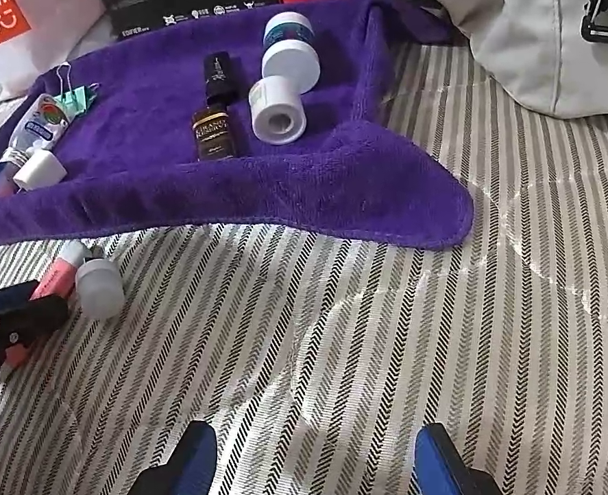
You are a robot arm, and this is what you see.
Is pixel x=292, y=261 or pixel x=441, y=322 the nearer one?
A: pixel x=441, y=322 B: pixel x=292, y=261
A
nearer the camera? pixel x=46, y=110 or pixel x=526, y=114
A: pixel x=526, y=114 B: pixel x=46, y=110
A
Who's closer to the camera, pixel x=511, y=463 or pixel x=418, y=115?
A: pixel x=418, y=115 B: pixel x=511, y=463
B
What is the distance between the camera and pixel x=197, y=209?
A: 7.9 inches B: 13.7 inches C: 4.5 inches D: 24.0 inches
A
